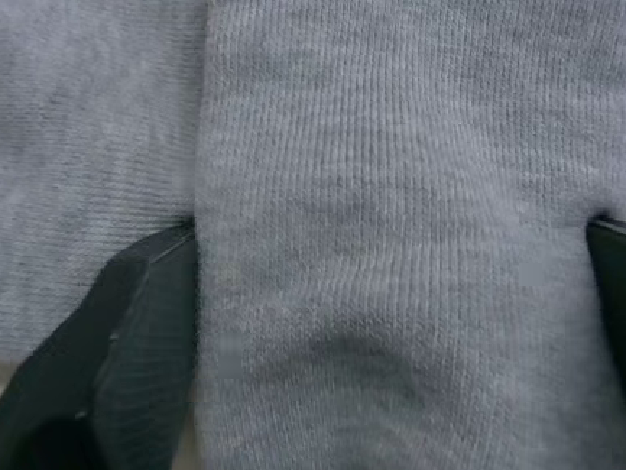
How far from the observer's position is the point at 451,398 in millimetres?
75

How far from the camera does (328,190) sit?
3.33 inches

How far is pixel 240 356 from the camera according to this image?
0.085 meters

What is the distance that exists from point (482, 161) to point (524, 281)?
0.065ft

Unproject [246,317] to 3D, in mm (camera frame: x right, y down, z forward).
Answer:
(-10, 12, 86)

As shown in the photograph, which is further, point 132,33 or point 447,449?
point 132,33

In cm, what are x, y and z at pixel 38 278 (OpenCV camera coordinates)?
(-4.4, 0.7, 9.3)

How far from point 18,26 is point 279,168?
0.057m

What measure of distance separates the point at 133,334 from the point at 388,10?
0.064m

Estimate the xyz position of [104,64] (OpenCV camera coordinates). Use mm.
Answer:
(-37, -30, 101)

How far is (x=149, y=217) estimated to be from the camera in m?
0.096

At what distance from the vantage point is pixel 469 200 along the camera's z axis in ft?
0.276

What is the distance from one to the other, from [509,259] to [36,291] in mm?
74

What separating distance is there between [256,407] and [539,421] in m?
0.039

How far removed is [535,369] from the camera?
7.9cm

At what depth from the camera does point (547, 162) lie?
90 mm

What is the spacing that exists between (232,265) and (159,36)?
1.79 inches

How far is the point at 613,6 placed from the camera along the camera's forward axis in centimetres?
9.1

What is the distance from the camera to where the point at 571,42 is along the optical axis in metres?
0.092
